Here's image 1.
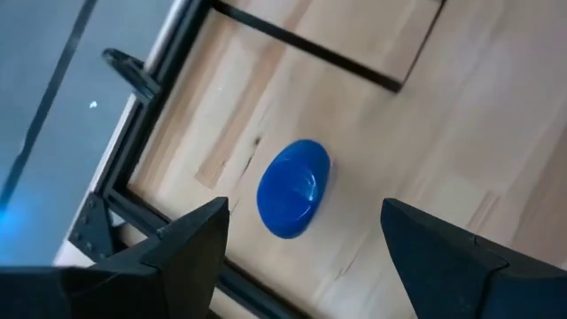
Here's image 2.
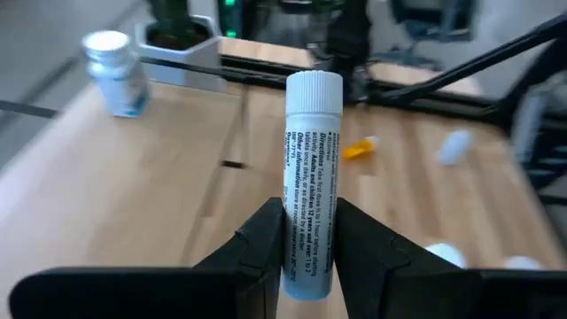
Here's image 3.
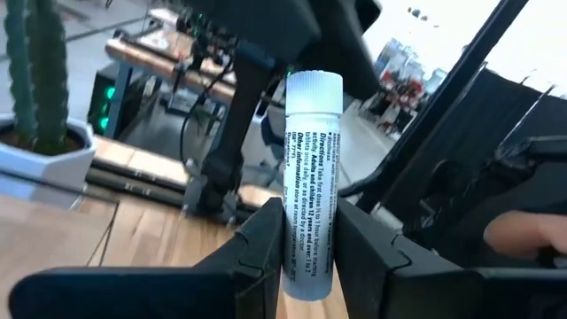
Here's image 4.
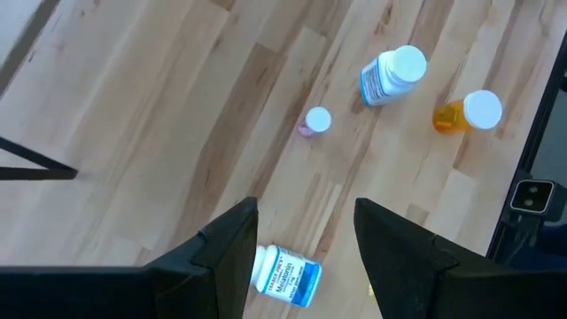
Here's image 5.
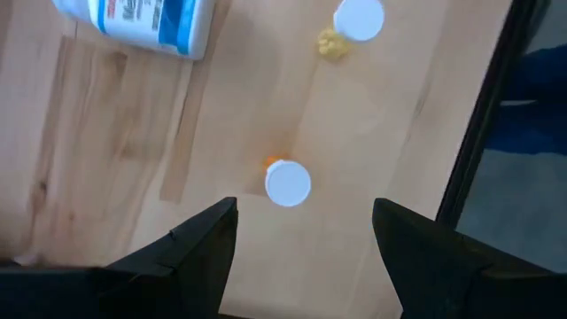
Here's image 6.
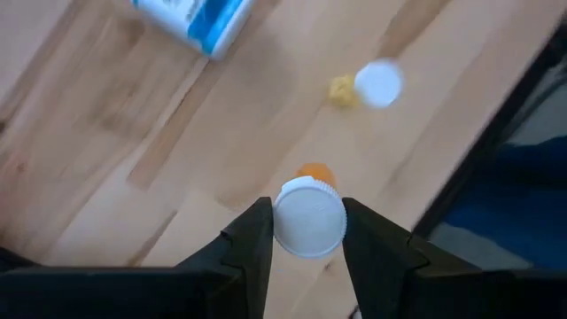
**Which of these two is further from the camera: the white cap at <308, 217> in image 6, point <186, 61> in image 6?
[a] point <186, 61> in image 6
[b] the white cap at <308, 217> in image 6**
[a]

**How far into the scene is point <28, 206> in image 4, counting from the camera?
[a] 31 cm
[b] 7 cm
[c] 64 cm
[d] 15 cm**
[a]

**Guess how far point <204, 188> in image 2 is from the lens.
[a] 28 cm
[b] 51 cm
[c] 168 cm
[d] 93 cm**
[a]

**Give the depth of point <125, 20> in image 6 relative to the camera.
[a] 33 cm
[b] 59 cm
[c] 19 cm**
[c]

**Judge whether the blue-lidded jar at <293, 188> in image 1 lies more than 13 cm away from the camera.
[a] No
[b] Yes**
[b]

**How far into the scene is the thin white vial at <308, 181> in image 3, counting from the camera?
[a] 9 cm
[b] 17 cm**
[a]

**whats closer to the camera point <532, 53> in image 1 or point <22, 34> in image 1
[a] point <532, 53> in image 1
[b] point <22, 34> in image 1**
[a]

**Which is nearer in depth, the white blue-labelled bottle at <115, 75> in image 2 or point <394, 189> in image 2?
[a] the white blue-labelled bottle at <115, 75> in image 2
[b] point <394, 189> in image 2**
[a]

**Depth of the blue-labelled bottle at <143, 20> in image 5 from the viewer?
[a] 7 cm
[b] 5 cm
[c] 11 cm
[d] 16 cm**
[d]

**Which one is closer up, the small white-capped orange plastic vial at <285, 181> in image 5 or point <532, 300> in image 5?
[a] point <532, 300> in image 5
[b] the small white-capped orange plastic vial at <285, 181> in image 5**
[a]

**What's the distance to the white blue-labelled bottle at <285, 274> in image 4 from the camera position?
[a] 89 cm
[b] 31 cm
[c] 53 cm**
[b]

